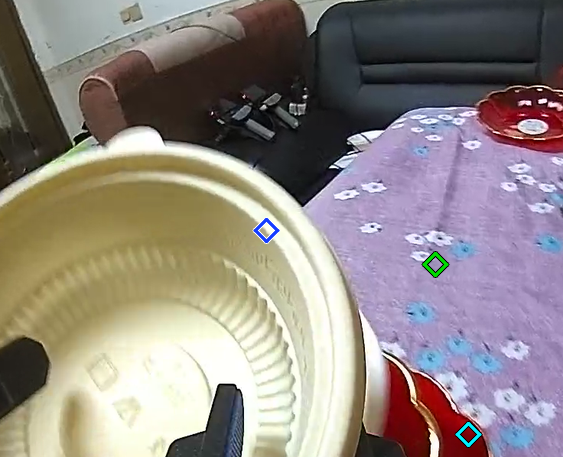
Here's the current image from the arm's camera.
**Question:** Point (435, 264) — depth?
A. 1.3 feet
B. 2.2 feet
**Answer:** A.

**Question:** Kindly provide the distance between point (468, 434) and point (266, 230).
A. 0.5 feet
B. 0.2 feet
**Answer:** A.

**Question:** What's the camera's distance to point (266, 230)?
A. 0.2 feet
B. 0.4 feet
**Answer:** B.

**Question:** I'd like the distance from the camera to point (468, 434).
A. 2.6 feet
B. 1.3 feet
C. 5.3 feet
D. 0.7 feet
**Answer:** D.

